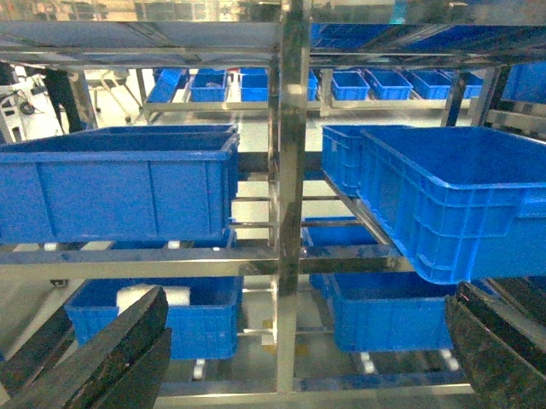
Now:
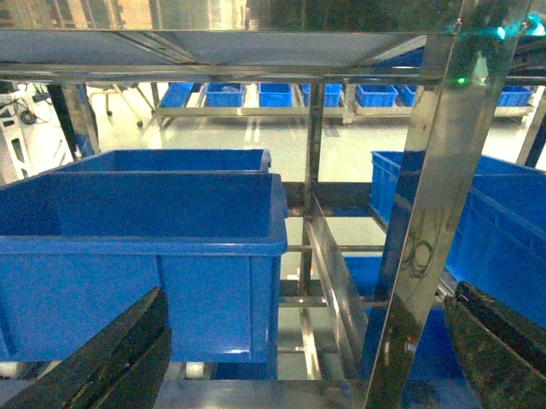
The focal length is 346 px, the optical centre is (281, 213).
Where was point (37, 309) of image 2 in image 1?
[68, 203]
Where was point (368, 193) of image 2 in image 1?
[320, 160]
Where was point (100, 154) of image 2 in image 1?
[99, 128]
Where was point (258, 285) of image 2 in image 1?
[212, 182]
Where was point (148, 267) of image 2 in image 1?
[140, 170]
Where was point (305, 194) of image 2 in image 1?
[269, 161]
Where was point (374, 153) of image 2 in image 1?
[324, 127]
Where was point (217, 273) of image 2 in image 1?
[185, 172]
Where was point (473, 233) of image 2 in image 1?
[370, 163]
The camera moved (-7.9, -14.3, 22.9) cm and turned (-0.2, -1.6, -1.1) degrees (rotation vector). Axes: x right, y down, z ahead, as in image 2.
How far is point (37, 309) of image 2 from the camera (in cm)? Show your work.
Match in image 1: (68, 203)
Lens distortion: small
Corrected for the turn = (68, 203) rotated by (0.2, 1.6, 1.1) degrees = (81, 198)
Parallax in y = 198 - 309 = -111 px
Pixels from centre = 198 - 213 = -15 px
Depth = (focal length * move down - pixels from centre * move ahead) / parallax = (346 * (-14.3) - (-15) * 22.9) / (-111) = (-4947.8 - (-343.5)) / (-111) = -4604.3 / (-111) = 41.5 cm
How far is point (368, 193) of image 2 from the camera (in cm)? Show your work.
Match in image 1: (320, 160)
Lens distortion: small
Corrected for the turn = (320, 160) rotated by (0.2, 1.6, 1.1) degrees = (331, 159)
Parallax in x = 331 - 368 = -37 px
Pixels from centre = 331 - 281 = 50 px
Depth = (focal length * move right - pixels from centre * move ahead) / parallax = (346 * (-7.9) - 50 * 22.9) / (-37) = (-2733.4 - 1145) / (-37) = -3878.4 / (-37) = 104.8 cm
